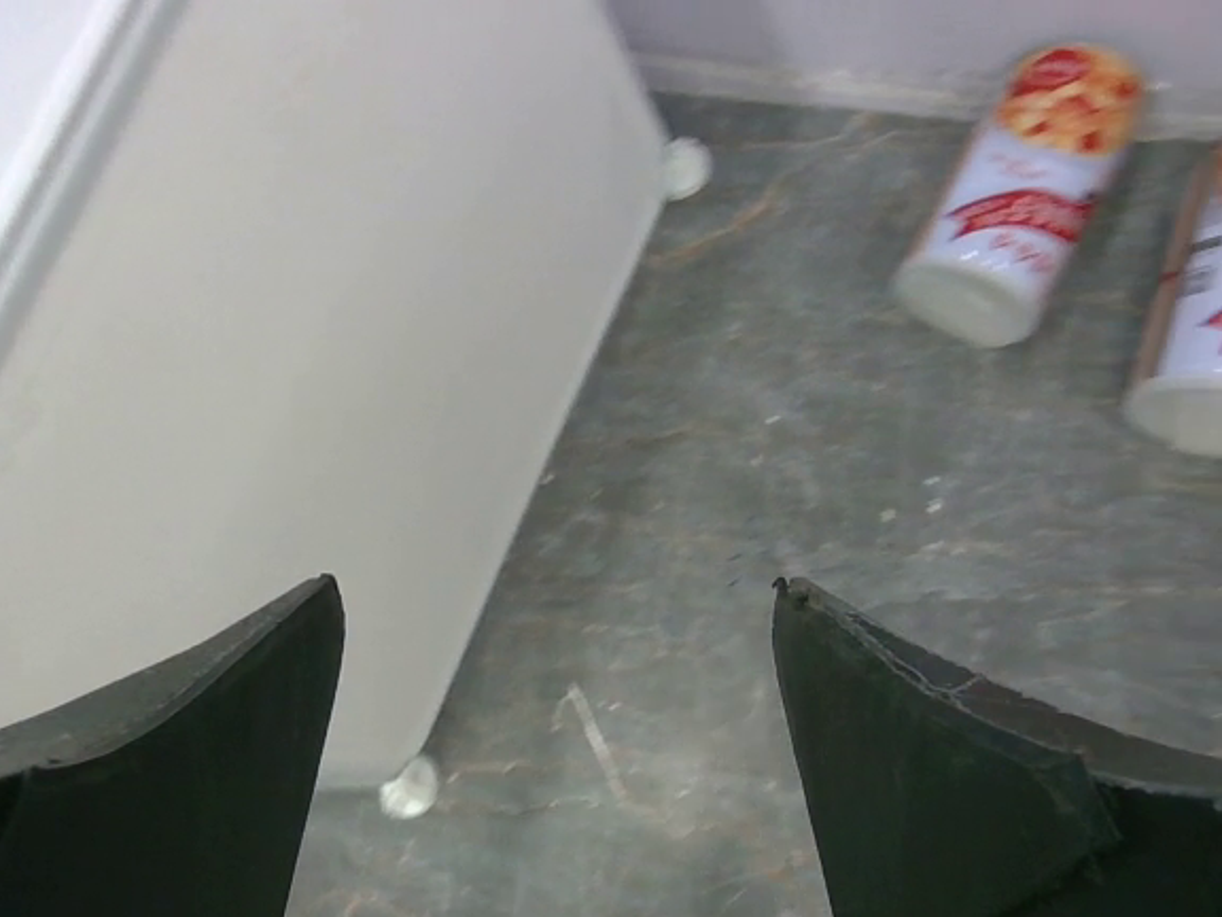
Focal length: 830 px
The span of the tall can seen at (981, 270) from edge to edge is 6.2cm.
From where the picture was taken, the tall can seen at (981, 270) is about 35.8cm away.
